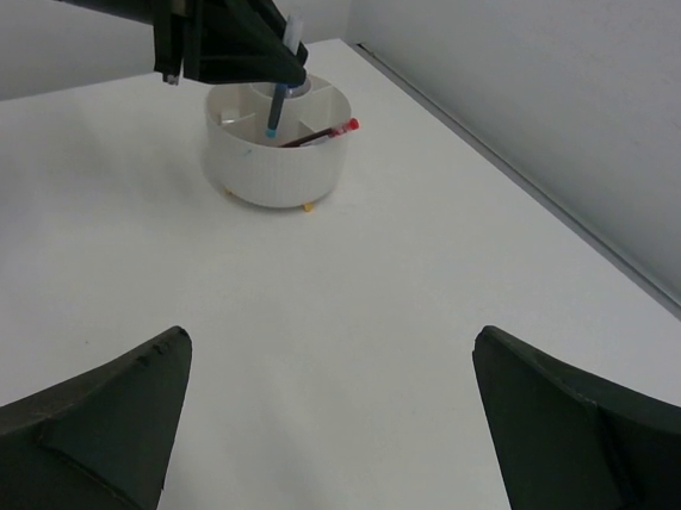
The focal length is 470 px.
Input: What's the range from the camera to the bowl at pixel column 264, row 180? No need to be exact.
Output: 46 cm
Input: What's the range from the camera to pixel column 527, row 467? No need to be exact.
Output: 11 cm
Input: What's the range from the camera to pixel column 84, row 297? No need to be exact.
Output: 41 cm
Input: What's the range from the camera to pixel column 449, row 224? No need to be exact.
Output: 53 cm
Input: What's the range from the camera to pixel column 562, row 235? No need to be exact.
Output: 54 cm
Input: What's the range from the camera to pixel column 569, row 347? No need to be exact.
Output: 44 cm
